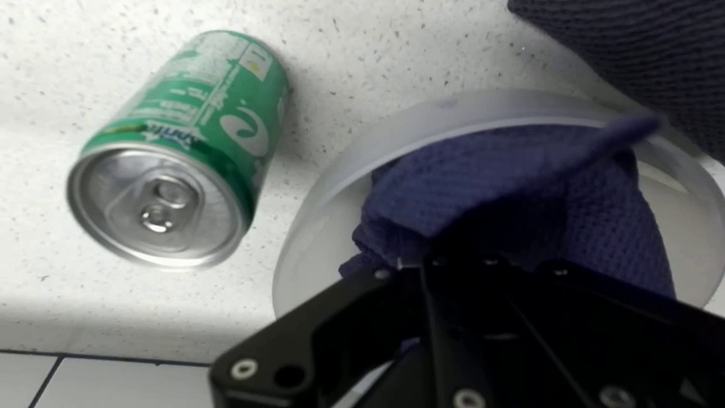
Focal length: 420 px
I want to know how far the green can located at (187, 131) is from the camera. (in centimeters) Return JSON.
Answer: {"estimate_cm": 12.4}
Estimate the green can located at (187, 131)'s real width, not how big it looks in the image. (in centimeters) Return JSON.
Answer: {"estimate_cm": 5.5}
